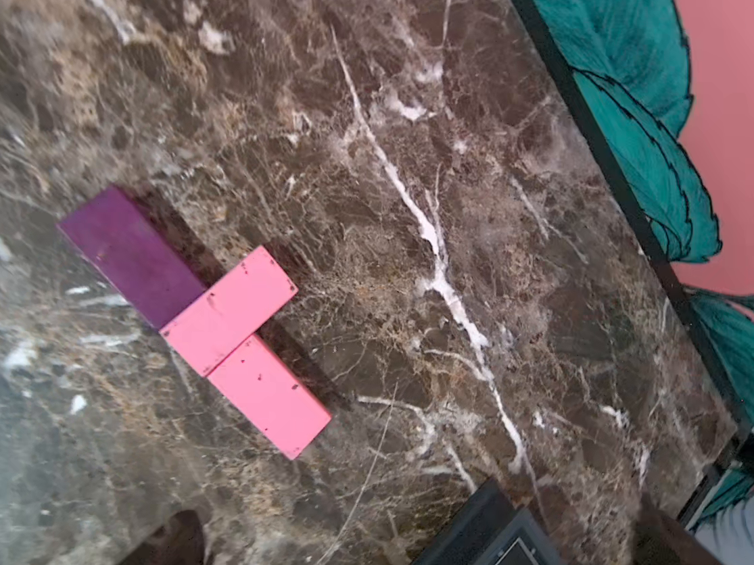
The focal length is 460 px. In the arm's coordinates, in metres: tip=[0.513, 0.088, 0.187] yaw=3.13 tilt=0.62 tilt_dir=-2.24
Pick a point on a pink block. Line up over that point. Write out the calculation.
Pink block: pixel (251, 377)
Going straight down, the gripper lands at: (298, 378)
Error right in the picture ≈ -0.023 m
Error up in the picture ≈ 0.002 m
Picture right, in the arm's axes = (cos(yaw), sin(yaw)) = (cos(3.13), sin(3.13)) = (-1.000, 0.012)
Picture up, in the arm's axes = (-sin(yaw), cos(yaw)) = (-0.012, -1.000)
Move = error right × picture right + error up × picture up = -0.023 × (-1.000, 0.012) + 0.002 × (-0.012, -1.000) = (0.023, -0.002) m
Goal = tip + move = (0.513, 0.088) + (0.023, -0.002) = (0.536, 0.086) m
Length of the move = √(0.023² + (-0.002)²) = 0.023 m
Lined up before the move (within 0.02 m)? 0.023 ≥ 0.02, so no
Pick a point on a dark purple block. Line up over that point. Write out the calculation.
Dark purple block: pixel (107, 228)
Going straight down, the gripper lands at: (298, 378)
Error right in the picture ≈ -0.085 m
Error up in the picture ≈ 0.069 m
Picture right, in the arm's axes = (cos(yaw), sin(yaw)) = (cos(3.13), sin(3.13)) = (-1.000, 0.012)
Picture up, in the arm's axes = (-sin(yaw), cos(yaw)) = (-0.012, -1.000)
Move = error right × picture right + error up × picture up = -0.085 × (-1.000, 0.012) + 0.069 × (-0.012, -1.000) = (0.084, -0.070) m
Goal = tip + move = (0.513, 0.088) + (0.084, -0.070) = (0.597, 0.018) m
Length of the move = √(0.084² + (-0.070)²) = 0.109 m
Lined up before the move (within 0.02 m)? 0.109 ≥ 0.02, so no
